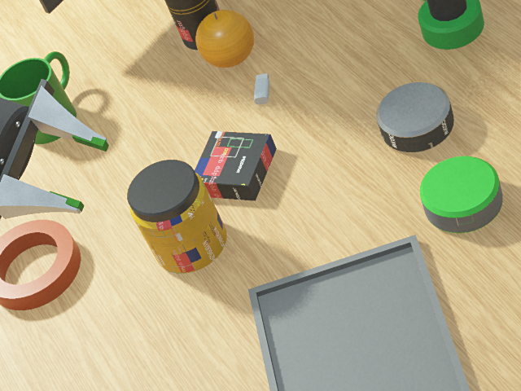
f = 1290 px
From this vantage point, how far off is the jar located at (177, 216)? Roughly 4.5 feet
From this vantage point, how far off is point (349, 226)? Roughly 4.7 feet
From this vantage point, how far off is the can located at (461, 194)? Roughly 4.5 feet
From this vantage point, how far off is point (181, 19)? Roughly 5.4 feet
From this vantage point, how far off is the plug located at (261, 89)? Roughly 5.2 feet
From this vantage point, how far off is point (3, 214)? Roughly 3.6 feet
